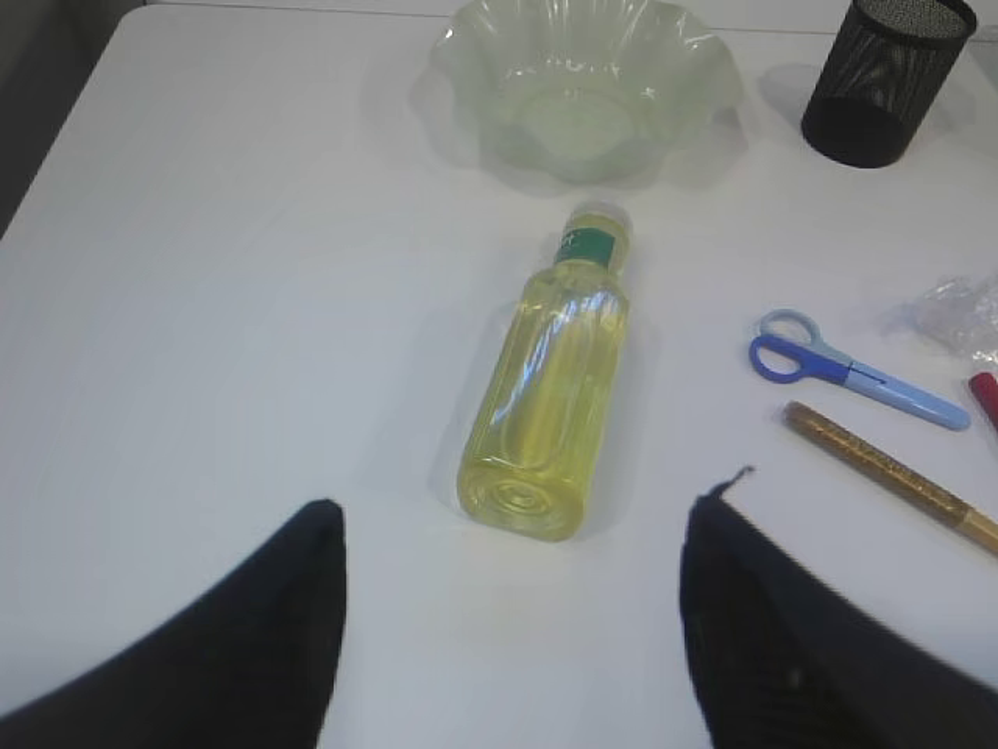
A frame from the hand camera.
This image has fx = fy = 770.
how far left-right is the yellow bottle relative to the hand
(Unit: millimetres) No need to be exact.
right: 23 mm
depth from camera for the yellow bottle
(Unit: millimetres) No need to be exact.
approximately 369 mm
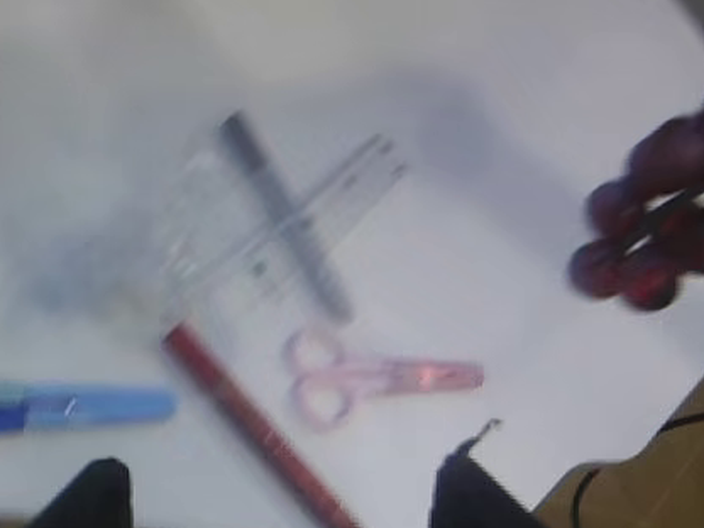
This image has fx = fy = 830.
how far left-right is the blue scissors @ <5, 417> relative to the hand
(Unit: millimetres) No need to be exact.
left: 111 mm
depth from camera for the blue scissors @ <5, 417>
(Unit: millimetres) No need to be exact.
approximately 343 mm
